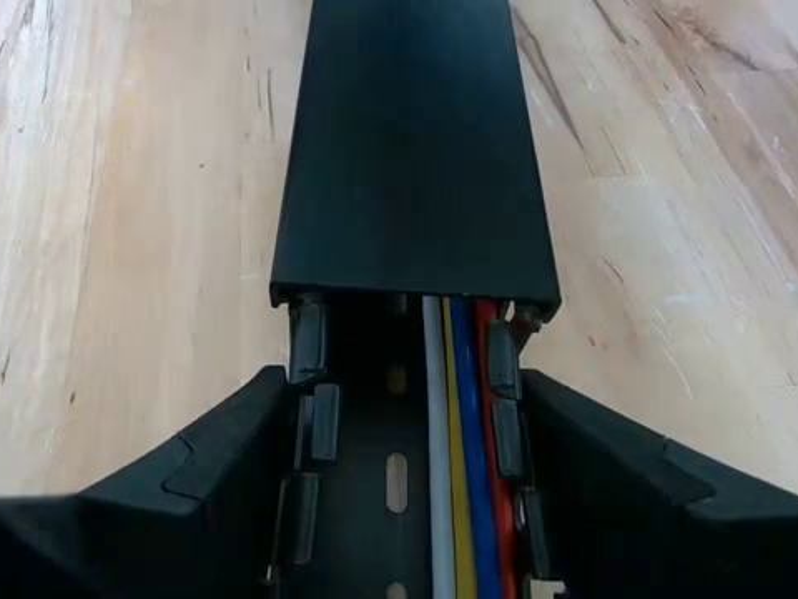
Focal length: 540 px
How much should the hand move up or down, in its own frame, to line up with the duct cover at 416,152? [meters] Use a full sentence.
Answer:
The up/down move of the end effector in its own frame that lines it up with the duct cover at 416,152 is 0.048 metres up.
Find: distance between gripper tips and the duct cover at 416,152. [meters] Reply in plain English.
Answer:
Straight-line range from the fingertips to the duct cover at 416,152: 0.049 metres.
